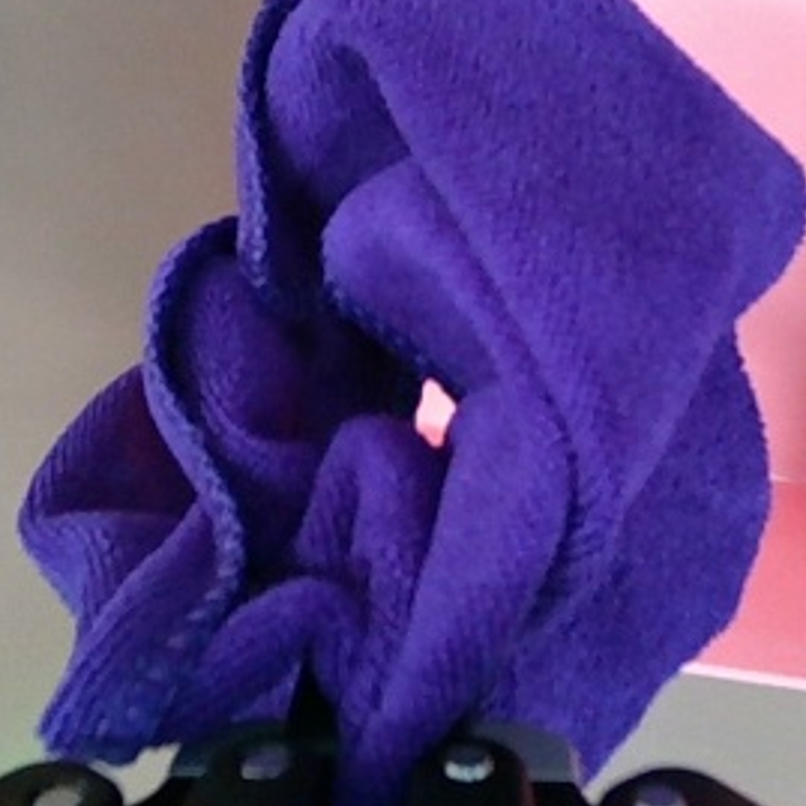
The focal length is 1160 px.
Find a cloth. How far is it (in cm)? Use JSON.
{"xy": [507, 205], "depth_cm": 13.3}
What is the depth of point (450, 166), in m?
0.135
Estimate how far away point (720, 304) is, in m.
0.136
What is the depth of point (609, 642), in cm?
14.9
